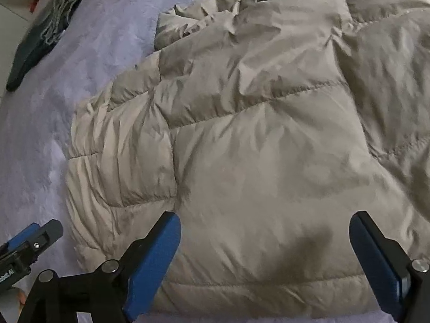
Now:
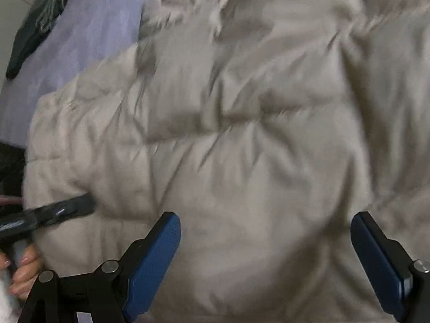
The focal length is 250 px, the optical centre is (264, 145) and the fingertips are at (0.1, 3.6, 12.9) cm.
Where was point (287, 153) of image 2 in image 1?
[295, 123]
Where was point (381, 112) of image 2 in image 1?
[370, 90]
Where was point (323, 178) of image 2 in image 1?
[326, 140]
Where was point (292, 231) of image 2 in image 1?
[301, 185]
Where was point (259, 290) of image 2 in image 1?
[272, 250]
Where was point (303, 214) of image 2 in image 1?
[311, 170]
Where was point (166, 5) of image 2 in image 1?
[181, 17]
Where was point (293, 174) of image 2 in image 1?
[300, 138]
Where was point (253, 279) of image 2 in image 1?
[266, 237]
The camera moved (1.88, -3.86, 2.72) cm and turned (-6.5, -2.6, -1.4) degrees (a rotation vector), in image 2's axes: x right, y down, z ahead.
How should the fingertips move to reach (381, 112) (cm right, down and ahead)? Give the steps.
In image 1: (370, 90)
Lens distortion: large, but it mostly cancels out here
Corrected for the turn = (370, 90) rotated by (6.5, 2.6, 1.4) degrees = (389, 61)
Shift in y = 61 − 112 = -51 px
Pixels from centre = 61 − 145 = -84 px
Depth = (focal length × move down − pixels from centre × move ahead) ÷ shift = (250 × (-3.86) − (-84) × 2.72) ÷ (-51) = (-965 − (-228.48)) ÷ (-51) = -736.52 ÷ (-51) = 14.4 cm
Right of the camera ≈ 7.3 cm
Down from the camera ≈ -2.1 cm
From the fingertips = (right, down, depth) − fingertips = (7.3, -2.1, 14.4) − (0.1, 3.6, 12.9) = (7.2, -5.7, 1.5) cm
Would the fingertips close on that exact spot? no
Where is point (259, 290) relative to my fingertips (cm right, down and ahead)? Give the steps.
In image 1: (272, 250)
Lens distortion: too large to triangulate
Depth ≈ 15.0 cm
Right of the camera ≈ -0.3 cm
Down from the camera ≈ 9.9 cm
From the fingertips = (right, down, depth) − fingertips = (-0.3, 9.9, 15.0) − (0.1, 3.6, 12.9) = (-0.4, 6.3, 2.1) cm
Would the fingertips close on that exact spot? no
